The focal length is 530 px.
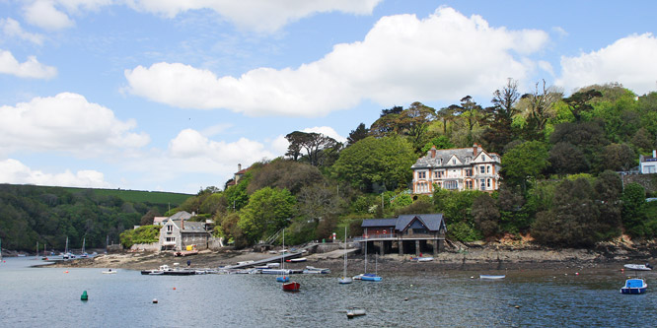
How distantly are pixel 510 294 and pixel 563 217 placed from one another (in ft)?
82.2

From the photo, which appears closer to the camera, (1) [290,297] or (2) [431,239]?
(1) [290,297]

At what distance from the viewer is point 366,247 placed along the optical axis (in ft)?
239

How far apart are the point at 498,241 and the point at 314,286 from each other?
30.0m

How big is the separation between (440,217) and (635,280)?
98.7 ft

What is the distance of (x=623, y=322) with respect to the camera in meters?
35.2

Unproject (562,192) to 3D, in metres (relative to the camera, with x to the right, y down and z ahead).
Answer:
(30.06, 3.67, 68.56)

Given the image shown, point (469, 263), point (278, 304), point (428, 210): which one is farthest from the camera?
point (428, 210)

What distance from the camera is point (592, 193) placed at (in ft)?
225

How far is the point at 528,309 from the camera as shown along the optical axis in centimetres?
3966

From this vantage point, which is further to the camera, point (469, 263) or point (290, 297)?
point (469, 263)

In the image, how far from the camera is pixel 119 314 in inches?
1735

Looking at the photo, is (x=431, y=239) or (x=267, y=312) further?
(x=431, y=239)

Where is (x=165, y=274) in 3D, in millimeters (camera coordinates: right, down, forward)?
(-23428, 15855, 76688)

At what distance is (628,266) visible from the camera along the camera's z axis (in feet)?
192

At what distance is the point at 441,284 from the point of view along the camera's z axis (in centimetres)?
5350

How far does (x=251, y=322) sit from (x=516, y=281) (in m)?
28.6

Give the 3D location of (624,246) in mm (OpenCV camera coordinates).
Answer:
(36471, 10195, 65750)

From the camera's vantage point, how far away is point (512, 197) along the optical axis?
73375 millimetres

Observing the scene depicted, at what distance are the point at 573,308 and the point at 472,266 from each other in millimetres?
25789

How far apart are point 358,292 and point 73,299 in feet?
93.9

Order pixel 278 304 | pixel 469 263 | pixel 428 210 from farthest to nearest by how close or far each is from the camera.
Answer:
pixel 428 210 > pixel 469 263 > pixel 278 304

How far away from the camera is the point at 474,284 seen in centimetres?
5294
